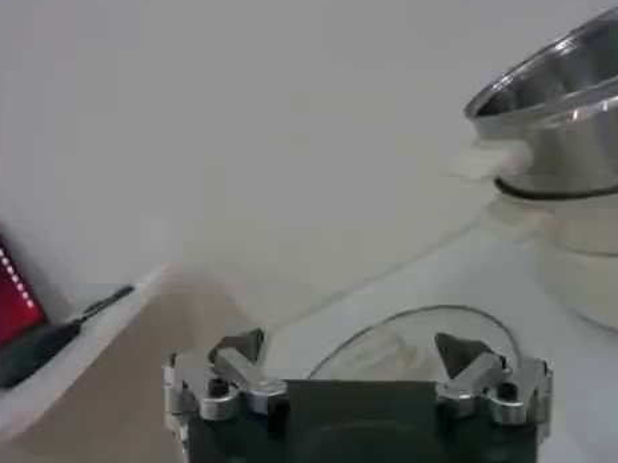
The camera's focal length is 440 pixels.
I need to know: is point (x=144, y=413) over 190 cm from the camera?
Nope.

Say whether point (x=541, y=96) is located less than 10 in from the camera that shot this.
Nope.

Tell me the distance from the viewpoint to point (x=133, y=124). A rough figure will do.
Approximately 68 cm.

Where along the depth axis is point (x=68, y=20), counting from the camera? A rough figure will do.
Approximately 64 cm.

